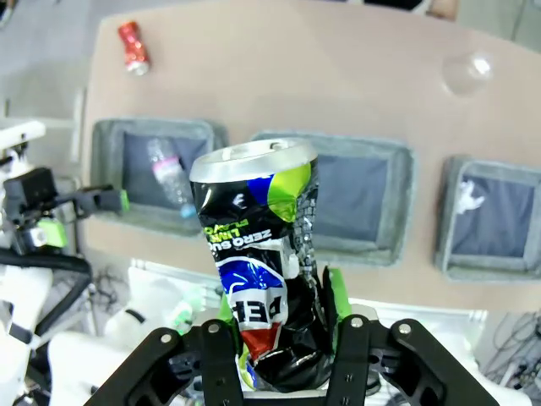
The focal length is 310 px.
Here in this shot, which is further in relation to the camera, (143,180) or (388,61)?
(143,180)

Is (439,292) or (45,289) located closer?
(45,289)

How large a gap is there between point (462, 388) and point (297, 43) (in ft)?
1.982

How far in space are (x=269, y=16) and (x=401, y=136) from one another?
354 millimetres

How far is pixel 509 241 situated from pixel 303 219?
0.649 metres

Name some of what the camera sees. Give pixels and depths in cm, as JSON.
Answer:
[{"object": "dark can", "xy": [258, 255], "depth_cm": 10.3}]

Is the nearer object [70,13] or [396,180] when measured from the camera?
[396,180]

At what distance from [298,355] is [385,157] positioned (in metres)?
0.501

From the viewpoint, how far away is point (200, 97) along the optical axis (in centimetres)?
59.7

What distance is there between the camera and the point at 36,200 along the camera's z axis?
0.282 meters

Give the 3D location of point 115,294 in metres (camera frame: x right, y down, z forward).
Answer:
(-1.022, 0.557, 1.848)

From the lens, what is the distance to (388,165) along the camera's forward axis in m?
0.543

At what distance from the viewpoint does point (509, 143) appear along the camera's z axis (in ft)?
1.601

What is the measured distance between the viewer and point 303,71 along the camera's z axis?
54.9 centimetres

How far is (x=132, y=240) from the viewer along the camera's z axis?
691 millimetres

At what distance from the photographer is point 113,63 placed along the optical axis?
0.618 meters

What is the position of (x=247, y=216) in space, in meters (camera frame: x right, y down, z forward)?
(-0.007, 0.002, 0.099)

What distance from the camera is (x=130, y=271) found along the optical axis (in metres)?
0.876
